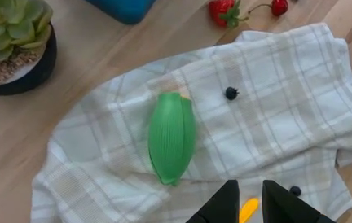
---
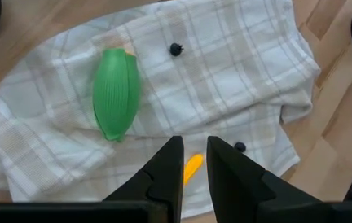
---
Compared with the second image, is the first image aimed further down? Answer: No
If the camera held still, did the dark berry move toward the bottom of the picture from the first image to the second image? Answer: No
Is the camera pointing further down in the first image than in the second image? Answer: No
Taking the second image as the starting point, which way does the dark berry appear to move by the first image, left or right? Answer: Right
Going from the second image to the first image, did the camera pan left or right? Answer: Left
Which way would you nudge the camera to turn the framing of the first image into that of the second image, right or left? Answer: Right
